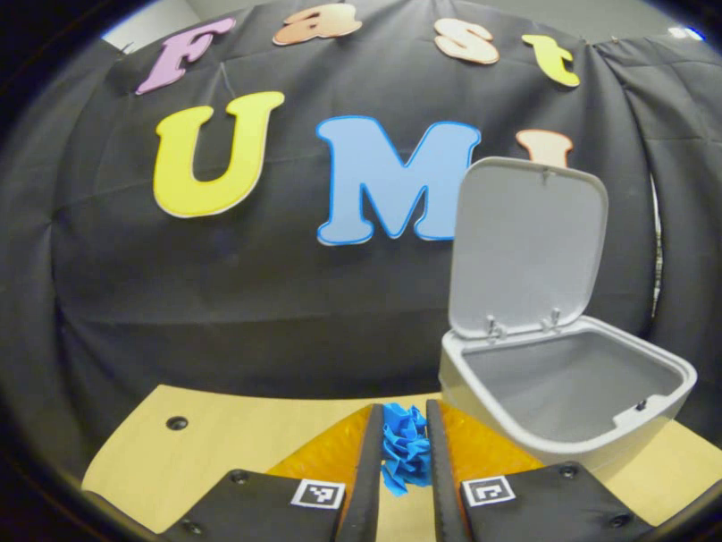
whether the spot at x=549, y=146 is farther from the viewer than the spot at x=631, y=353
Yes or no? yes
whether the spot at x=474, y=224 is farther from the viewer than the spot at x=354, y=150
Yes or no? no
In three-dimensional space, how far apart are the spot at x=354, y=150 and the spot at x=549, y=146? approx. 24.0 inches
How far away does the spot at x=592, y=230 sit from the point where this was shot? approx. 11.5 inches
